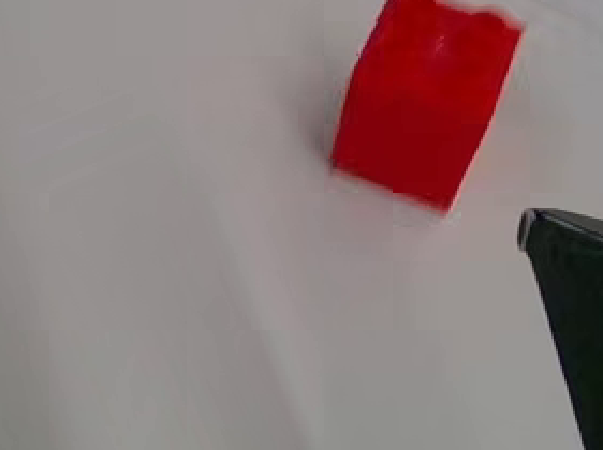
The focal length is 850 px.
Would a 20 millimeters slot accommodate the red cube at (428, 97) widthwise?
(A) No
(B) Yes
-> A
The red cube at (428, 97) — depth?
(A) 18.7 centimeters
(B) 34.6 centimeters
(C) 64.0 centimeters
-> A
